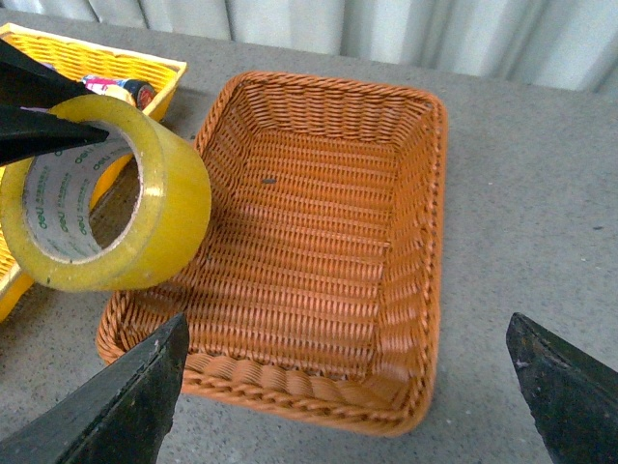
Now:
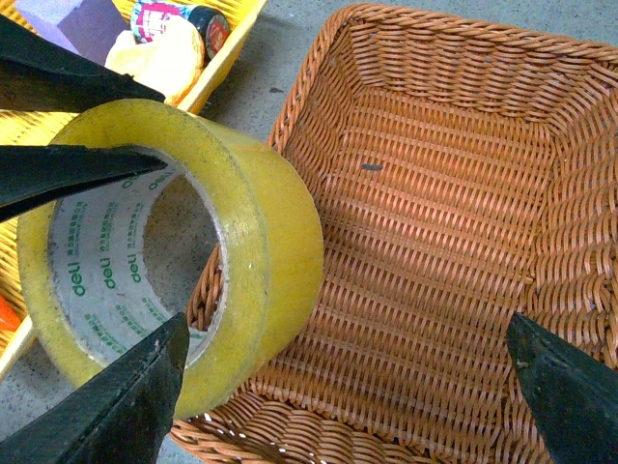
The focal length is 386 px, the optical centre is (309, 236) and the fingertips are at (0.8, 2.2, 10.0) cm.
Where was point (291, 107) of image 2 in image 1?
[201, 138]
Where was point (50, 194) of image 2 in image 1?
[31, 145]
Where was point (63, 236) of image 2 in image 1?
[33, 188]
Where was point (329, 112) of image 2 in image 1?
[233, 145]
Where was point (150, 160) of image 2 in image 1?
[97, 130]
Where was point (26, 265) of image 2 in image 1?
[6, 207]
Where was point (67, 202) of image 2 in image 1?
[38, 163]
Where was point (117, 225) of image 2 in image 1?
[70, 192]
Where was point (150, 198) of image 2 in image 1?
[94, 177]
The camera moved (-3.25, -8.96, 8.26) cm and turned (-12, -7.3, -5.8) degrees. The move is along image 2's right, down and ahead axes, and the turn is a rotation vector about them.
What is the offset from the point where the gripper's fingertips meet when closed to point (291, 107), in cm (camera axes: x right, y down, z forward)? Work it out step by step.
In image 1: (201, 138)
Lens distortion: small
With the camera's turn undone = (201, 138) rotated by (12, 7.3, 5.8) degrees = (261, 41)
Disparity in y = 41 - 107 = -66 px
Pixels from centre = 41 - 236 = -195 px
Depth = (focal length × move down - pixels from centre × move ahead) / disparity = (386 × (-8.96) - (-195) × 8.26) / (-66) = (-3458.56 - (-1610.7)) / (-66) = -1847.86 / (-66) = 28.0 cm
Right of the camera = (x - centre x) × depth / focal length = (291 - 309) × 28.0 / 386 = -1.3 cm
Down from the camera = (y - centre y) × depth / focal length = (107 - 236) × 28.0 / 386 = -9.4 cm
From the fingertips = (right, down, depth) - fingertips = (-1.3, -9.4, 28.0) - (0.8, 2.2, 10.0) = (-2.1, -11.6, 18.0) cm
Between the fingers? no
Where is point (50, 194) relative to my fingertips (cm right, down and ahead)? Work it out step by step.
In image 1: (31, 145)
Lens distortion: small
With the camera's turn undone = (31, 145) rotated by (12, 7.3, 5.8) degrees = (96, 39)
Disparity in y = 39 - 194 = -155 px
Pixels from centre = 39 - 236 = -197 px
Depth = (focal length × move down - pixels from centre × move ahead) / disparity = (386 × (-8.96) - (-197) × 8.26) / (-155) = (-3458.56 - (-1627.22)) / (-155) = -1831.34 / (-155) = 11.8 cm
Right of the camera = (x - centre x) × depth / focal length = (50 - 309) × 11.8 / 386 = -7.9 cm
Down from the camera = (y - centre y) × depth / focal length = (194 - 236) × 11.8 / 386 = -1.3 cm
From the fingertips = (right, down, depth) - fingertips = (-7.9, -1.3, 11.8) - (0.8, 2.2, 10.0) = (-8.7, -3.5, 1.8) cm
Between the fingers? no
